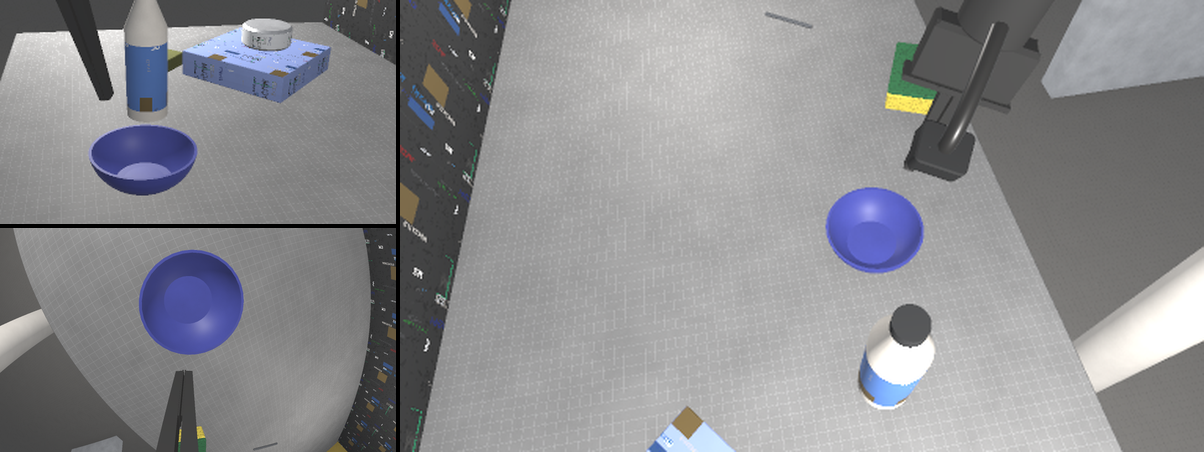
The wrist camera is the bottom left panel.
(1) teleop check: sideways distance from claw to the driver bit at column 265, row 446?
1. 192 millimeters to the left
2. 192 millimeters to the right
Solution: 2
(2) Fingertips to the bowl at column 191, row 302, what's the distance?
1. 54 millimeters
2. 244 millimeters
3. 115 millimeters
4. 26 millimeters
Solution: 3
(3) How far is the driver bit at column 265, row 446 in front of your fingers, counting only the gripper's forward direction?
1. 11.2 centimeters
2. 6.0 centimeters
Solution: 1
